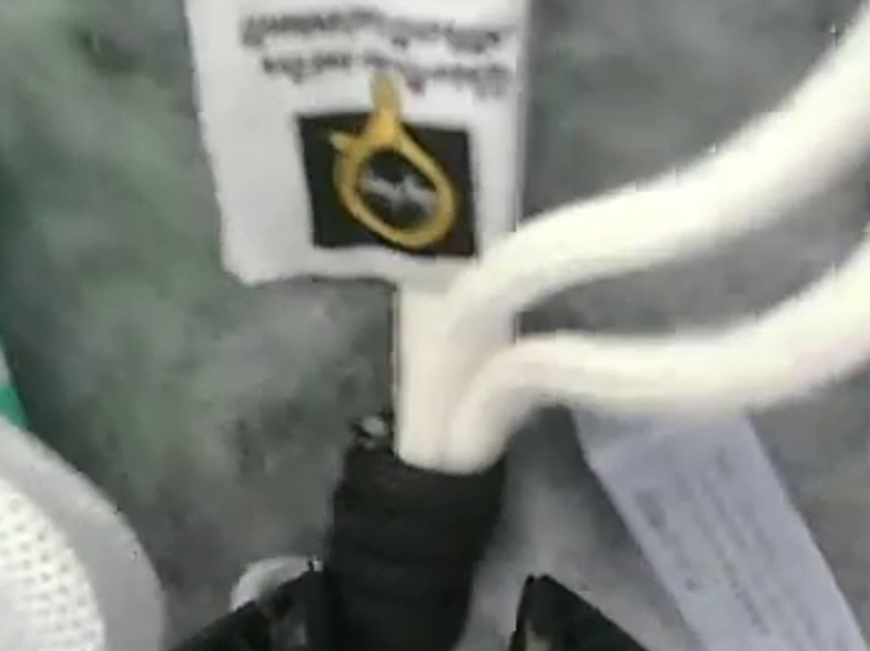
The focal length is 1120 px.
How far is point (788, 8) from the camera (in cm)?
10.8
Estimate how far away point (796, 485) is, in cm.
13.2
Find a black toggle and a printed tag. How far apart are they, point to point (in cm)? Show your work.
Black toggle: at (402, 520), depth: about 11.6 cm
Printed tag: at (360, 118), depth: about 11.2 cm
Difference across the image: about 4.0 cm
Depth difference = 11.6 - 11.2 = 0.4 cm
Distance = sqrt(difference across the image^2 + depth difference^2) = sqrt(4.0^2 + 0.4^2) = 4.0 cm
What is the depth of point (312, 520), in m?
0.135
